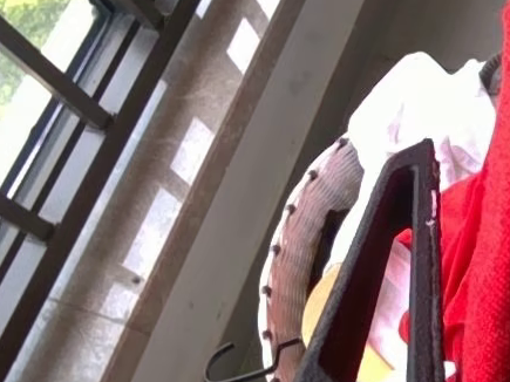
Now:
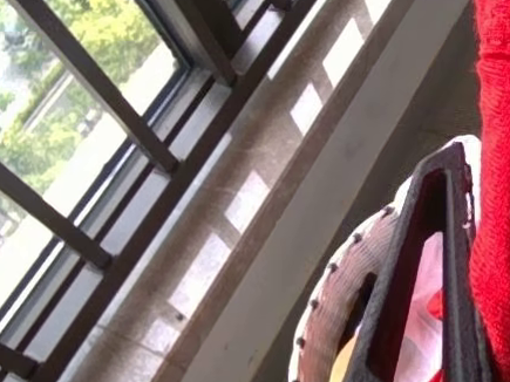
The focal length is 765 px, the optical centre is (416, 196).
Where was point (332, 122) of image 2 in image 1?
[272, 57]
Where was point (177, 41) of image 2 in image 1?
out of view
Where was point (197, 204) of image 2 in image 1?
[139, 160]
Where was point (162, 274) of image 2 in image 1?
[111, 238]
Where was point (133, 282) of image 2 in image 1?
[81, 250]
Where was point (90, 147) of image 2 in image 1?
[13, 113]
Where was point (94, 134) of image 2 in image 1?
[16, 99]
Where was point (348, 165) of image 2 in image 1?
[296, 102]
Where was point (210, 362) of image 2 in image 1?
[176, 323]
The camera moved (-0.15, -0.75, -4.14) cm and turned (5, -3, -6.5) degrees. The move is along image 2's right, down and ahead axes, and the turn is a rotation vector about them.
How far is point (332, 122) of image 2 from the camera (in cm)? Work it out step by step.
In image 1: (272, 57)
Lens distortion: small
With the camera's turn undone = (272, 57) rotated by (-5, 3, 6.5) degrees = (327, 113)
Disparity in y = 113 − 122 = -9 px, too small to triangulate
Depth ≈ 96.0 cm
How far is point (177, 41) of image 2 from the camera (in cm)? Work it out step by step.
In image 1: out of view, so can't triangulate
Depth ≈ 92.8 cm
